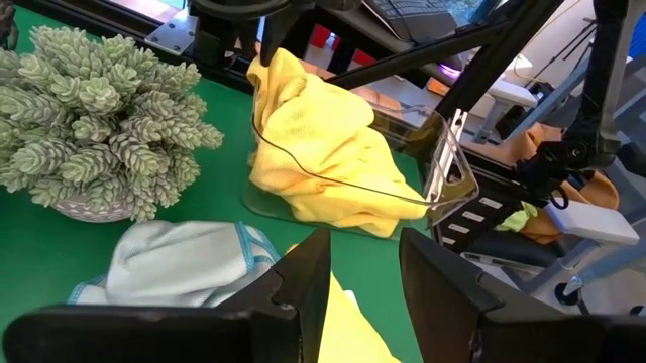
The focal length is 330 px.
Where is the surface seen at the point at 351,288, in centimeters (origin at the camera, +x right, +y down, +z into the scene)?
(2.7, 10.8, 33.9)

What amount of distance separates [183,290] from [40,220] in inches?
5.49

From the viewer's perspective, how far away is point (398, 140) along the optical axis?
21.51 inches

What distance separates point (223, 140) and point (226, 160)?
3.4cm

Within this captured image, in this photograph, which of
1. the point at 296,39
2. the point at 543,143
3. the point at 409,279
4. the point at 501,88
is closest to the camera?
the point at 409,279

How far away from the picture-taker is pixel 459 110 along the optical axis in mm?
481

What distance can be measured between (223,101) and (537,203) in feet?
1.91

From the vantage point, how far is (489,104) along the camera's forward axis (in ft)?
4.07

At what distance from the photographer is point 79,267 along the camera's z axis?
0.827 feet

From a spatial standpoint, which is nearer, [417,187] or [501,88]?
[417,187]

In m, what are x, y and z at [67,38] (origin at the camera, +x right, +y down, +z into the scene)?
(-0.167, -0.094, 0.208)

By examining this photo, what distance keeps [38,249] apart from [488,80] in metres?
0.53

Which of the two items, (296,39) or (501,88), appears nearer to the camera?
(296,39)

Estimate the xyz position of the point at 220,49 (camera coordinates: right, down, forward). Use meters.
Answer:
(-0.147, -0.189, 0.454)

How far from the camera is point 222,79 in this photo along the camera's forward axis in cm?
47.1

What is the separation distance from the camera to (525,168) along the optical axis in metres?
0.60

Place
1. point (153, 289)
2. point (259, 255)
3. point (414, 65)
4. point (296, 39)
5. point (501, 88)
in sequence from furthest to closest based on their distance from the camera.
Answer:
point (501, 88), point (296, 39), point (414, 65), point (259, 255), point (153, 289)

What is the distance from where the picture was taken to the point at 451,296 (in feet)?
0.22

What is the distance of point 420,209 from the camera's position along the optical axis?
0.39 metres

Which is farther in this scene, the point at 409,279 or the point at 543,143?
the point at 543,143

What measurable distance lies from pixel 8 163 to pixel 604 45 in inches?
27.69

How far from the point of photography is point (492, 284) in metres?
0.07

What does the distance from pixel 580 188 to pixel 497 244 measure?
11.71 inches
